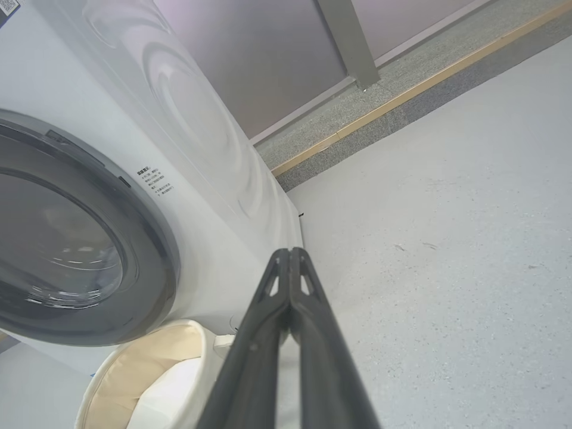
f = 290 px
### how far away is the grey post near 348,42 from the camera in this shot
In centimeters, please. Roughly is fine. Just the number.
110

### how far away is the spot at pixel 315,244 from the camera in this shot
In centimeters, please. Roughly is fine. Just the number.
84

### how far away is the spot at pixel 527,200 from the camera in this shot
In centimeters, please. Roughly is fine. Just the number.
59

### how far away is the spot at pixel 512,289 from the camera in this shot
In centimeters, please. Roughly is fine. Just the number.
48

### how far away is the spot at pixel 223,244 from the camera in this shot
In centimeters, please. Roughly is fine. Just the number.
50

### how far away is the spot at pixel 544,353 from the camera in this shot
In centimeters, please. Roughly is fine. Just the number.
40

